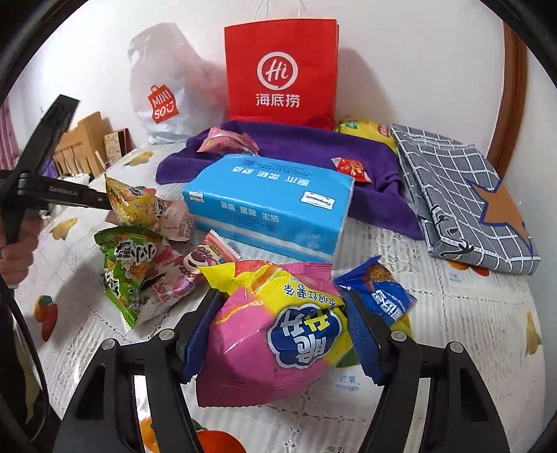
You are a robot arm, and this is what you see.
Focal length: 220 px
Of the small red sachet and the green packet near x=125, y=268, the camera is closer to the green packet.
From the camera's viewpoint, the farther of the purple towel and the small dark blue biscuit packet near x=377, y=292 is the purple towel.
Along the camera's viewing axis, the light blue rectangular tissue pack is 169 mm out.
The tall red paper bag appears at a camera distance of 323 mm.
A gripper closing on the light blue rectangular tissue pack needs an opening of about 93 mm.
